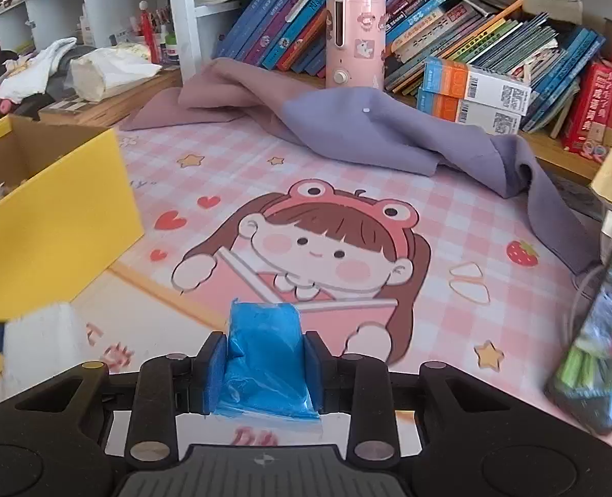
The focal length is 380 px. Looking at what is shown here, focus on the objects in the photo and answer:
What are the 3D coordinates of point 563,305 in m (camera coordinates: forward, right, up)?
(0.298, 0.245, -0.052)

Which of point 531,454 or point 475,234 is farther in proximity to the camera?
point 475,234

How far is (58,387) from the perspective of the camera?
0.228 ft

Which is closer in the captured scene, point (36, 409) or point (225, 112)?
point (36, 409)

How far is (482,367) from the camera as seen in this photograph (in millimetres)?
256

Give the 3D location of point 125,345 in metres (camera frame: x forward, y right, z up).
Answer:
(0.264, -0.138, -0.075)

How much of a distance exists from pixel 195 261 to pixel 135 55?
418mm

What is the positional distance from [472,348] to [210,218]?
0.903ft

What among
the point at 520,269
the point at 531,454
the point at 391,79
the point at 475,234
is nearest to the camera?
the point at 531,454

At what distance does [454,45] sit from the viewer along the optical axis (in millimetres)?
453

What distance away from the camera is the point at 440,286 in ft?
1.039

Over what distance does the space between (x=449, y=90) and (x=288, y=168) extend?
9.43 inches

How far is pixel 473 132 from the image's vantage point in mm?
417

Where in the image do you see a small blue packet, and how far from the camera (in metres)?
[264,357], 0.126 metres

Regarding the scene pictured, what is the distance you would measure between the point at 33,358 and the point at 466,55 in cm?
58.1

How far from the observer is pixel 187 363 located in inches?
3.90

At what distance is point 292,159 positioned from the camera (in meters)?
0.472

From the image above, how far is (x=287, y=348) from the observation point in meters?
0.129
